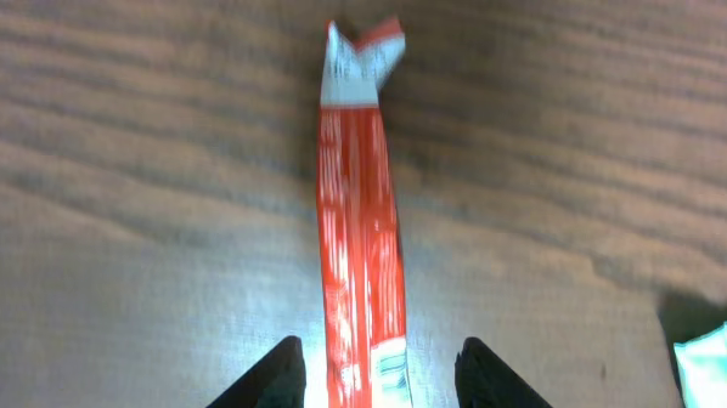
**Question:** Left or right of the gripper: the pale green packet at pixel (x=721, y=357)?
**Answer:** I'd say right.

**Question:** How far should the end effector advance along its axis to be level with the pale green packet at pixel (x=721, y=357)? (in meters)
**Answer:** Close to 0.042 meters.

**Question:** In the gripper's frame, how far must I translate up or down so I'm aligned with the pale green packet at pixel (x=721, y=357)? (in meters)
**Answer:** The gripper should go 0.042 meters down.

